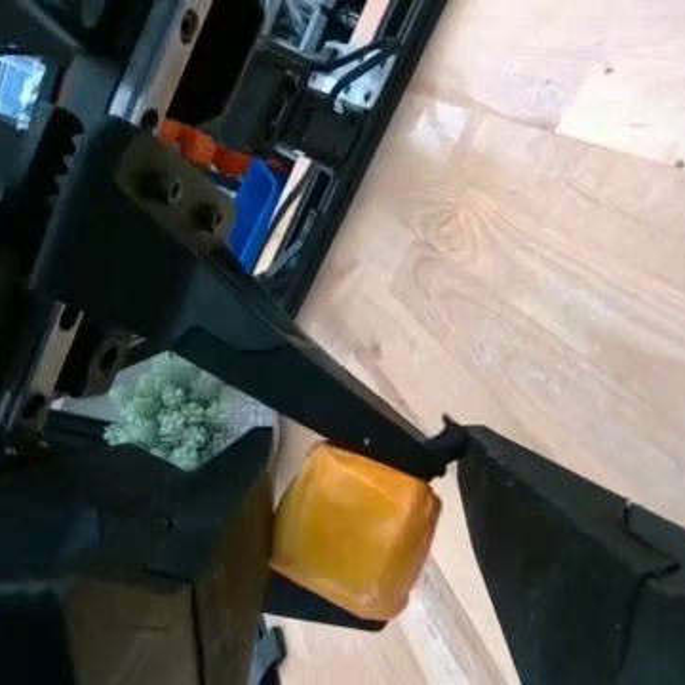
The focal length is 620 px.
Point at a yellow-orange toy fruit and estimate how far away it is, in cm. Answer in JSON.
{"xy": [349, 533], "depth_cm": 9.6}
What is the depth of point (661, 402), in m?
0.258
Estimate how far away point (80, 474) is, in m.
0.124
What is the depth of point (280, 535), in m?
0.099
